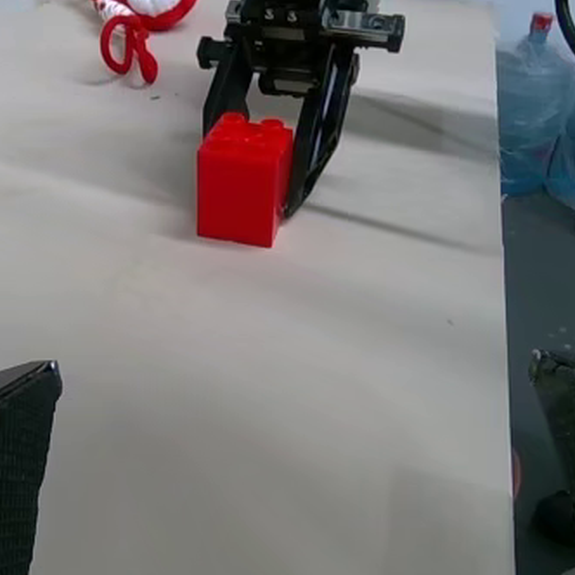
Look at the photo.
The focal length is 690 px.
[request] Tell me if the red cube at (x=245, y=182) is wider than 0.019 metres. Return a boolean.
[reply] True
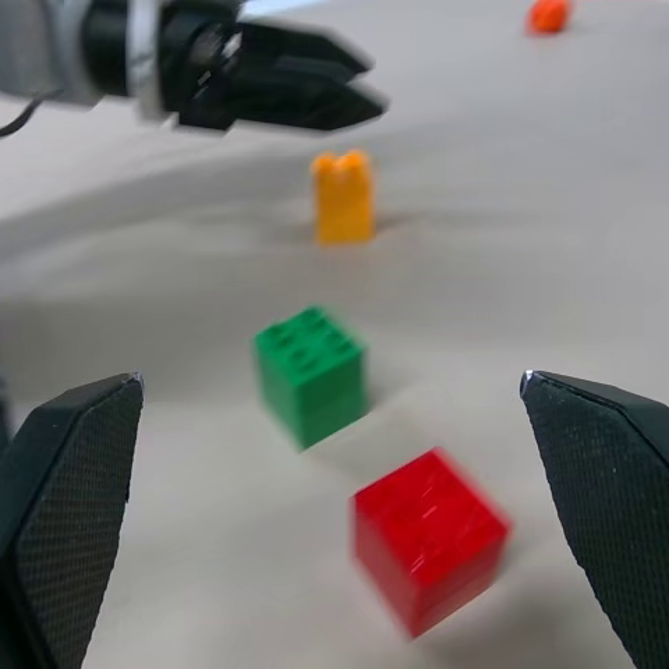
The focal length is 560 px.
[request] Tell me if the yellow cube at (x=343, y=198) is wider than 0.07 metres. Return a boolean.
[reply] False
